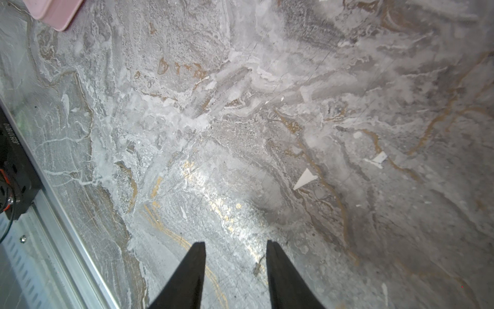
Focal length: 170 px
Centering the tool tip on the marble calls for a sideways translation of 59mm to the left.
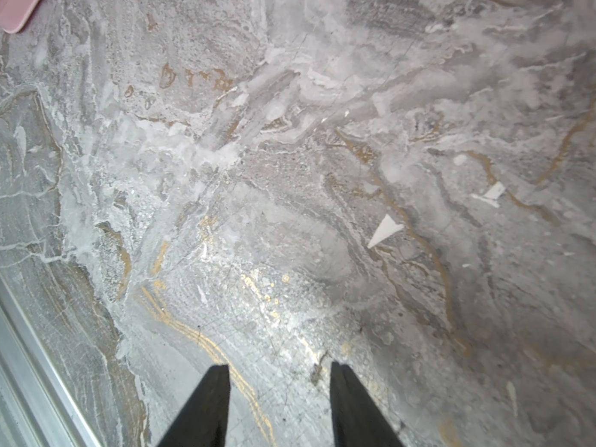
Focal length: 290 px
Centering the tool tip on the marble calls for a sideways translation of 67mm to the left.
